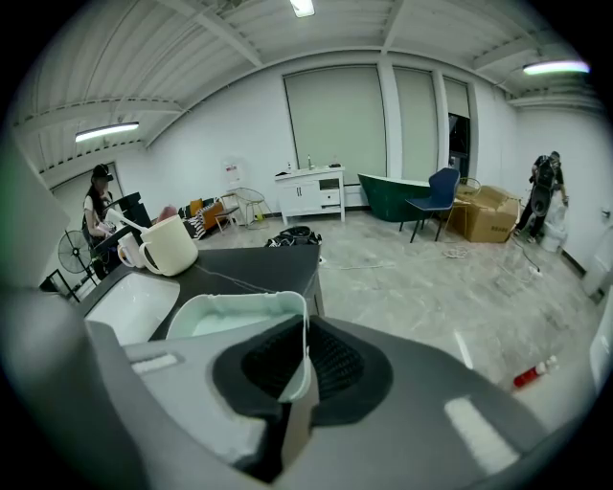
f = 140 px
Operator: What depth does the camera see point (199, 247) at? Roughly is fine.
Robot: about 213 centimeters
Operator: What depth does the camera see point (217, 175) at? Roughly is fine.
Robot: about 255 centimeters
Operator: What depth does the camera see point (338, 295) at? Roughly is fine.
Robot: about 104 centimeters
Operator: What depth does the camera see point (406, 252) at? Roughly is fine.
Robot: about 134 centimeters
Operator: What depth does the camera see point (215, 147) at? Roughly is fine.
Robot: about 226 centimeters
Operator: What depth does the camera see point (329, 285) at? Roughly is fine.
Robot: about 113 centimeters
